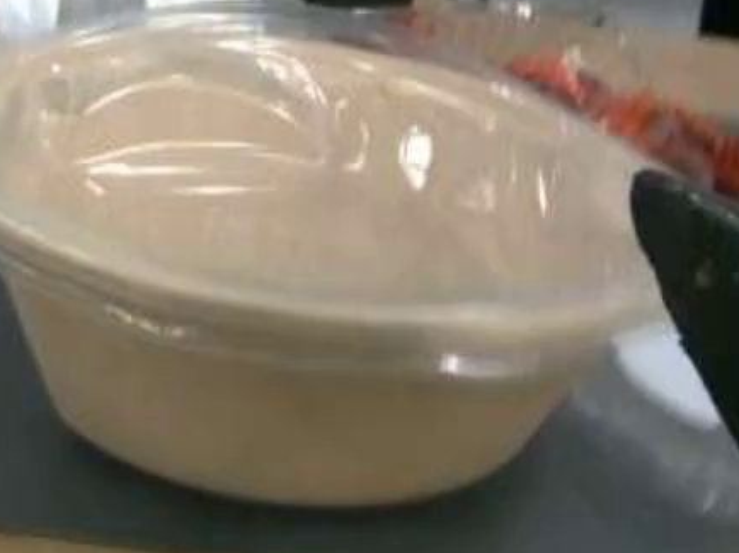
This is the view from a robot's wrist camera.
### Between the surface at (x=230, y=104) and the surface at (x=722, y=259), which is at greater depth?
surface at (x=230, y=104)

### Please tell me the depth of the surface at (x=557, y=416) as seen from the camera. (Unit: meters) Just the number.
0.278

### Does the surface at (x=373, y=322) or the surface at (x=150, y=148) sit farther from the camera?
surface at (x=150, y=148)

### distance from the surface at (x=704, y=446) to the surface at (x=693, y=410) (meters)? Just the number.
0.015

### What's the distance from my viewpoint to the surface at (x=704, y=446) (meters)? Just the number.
0.284

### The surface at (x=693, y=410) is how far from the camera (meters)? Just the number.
0.298

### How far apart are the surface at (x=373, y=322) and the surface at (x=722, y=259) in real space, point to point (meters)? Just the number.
0.067

